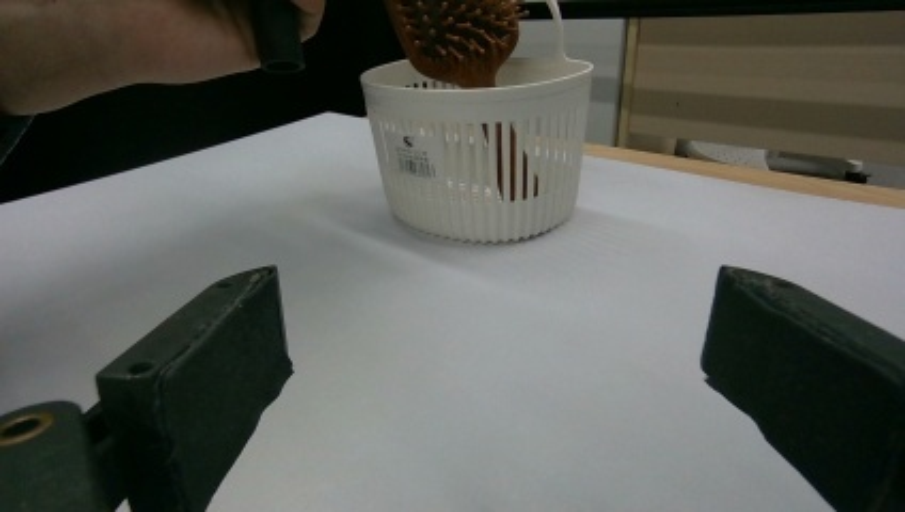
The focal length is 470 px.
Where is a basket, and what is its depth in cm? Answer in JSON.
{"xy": [481, 161], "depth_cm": 27.7}
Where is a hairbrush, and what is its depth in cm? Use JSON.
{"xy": [453, 37], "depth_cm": 29.4}
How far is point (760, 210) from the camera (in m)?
0.325
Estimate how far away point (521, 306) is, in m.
0.249
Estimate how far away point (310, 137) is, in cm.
57.4
